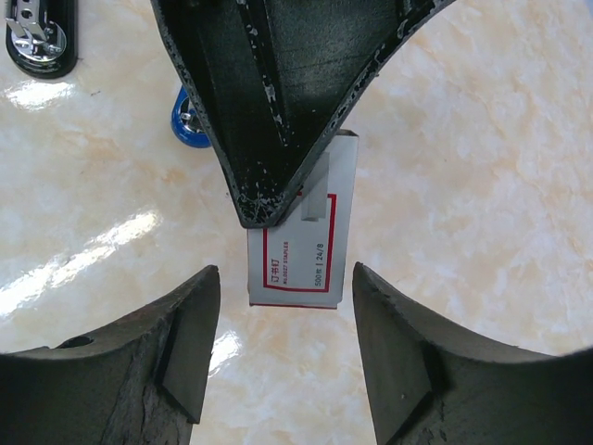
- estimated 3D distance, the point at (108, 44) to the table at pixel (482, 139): 320 mm
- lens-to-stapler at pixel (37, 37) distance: 215 mm
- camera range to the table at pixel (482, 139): 341 mm
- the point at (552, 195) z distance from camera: 365 mm
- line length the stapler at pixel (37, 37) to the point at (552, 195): 450 mm
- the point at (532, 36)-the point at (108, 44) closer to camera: The point at (108, 44)
